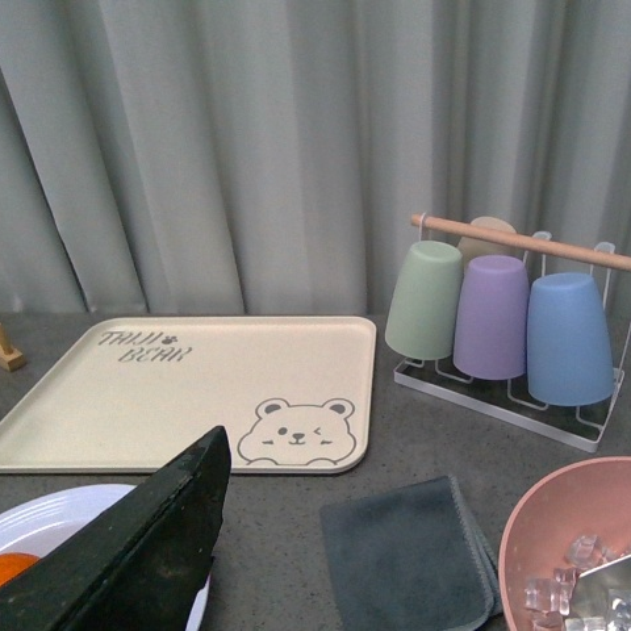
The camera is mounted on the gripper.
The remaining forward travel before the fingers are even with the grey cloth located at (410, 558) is 17.8 cm.
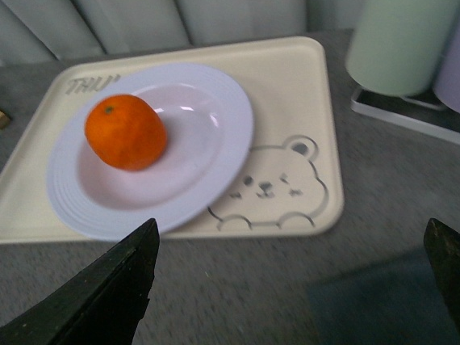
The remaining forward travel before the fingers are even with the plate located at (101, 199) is 17.1 cm.
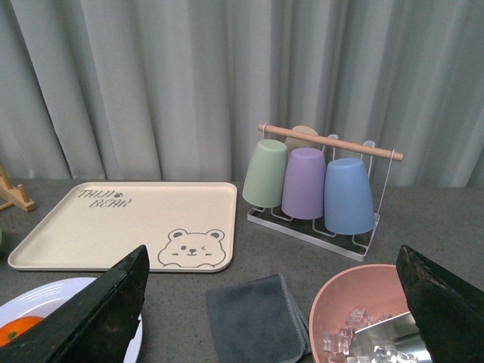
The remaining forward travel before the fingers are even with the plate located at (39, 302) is 20.0 cm.
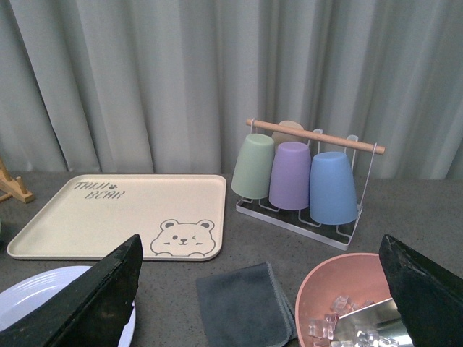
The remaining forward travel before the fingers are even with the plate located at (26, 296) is 18.8 cm.
